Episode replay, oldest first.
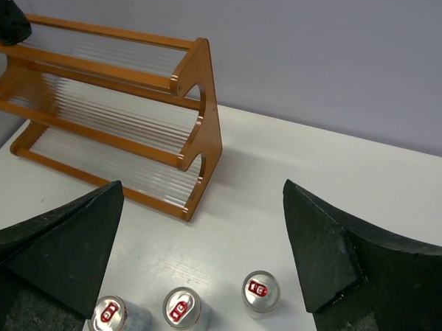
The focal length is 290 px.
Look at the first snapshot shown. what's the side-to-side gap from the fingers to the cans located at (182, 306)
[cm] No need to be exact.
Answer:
Looks like 3 cm left.
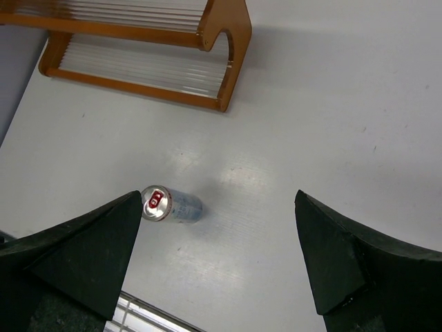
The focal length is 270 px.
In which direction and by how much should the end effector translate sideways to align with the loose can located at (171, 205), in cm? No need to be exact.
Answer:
7 cm left or so.
